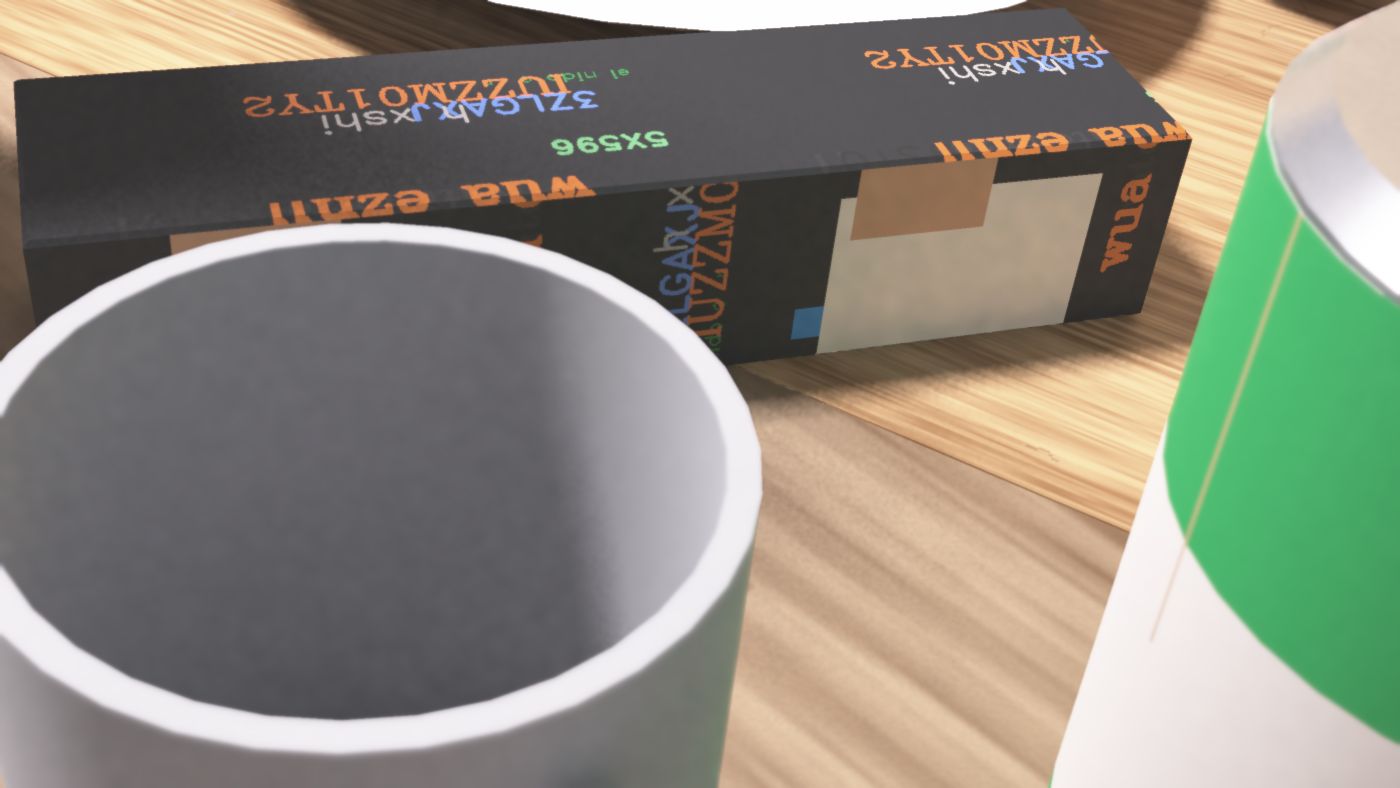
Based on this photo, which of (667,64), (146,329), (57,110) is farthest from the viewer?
(667,64)

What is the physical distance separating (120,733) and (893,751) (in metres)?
0.12

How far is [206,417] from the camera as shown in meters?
0.19

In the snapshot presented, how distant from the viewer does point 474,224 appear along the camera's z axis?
0.862 ft

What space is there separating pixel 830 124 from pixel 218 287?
0.434 ft

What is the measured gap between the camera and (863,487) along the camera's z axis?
0.906 ft

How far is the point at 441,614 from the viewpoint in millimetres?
215

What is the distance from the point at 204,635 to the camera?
8.01 inches

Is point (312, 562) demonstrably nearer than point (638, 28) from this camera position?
Yes

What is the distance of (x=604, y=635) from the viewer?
20.4 cm

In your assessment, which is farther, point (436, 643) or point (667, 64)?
point (667, 64)

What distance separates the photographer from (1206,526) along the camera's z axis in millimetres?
165

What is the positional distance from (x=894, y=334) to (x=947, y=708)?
8.0cm

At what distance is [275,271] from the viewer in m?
0.18

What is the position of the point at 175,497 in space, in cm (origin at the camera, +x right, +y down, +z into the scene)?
(-5.5, 1.1, 18.9)

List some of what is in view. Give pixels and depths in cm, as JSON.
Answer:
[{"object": "box", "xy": [655, 170], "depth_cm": 27.2}]

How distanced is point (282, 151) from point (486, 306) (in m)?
0.09

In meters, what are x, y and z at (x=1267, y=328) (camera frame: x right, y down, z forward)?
(0.048, -0.006, 0.153)
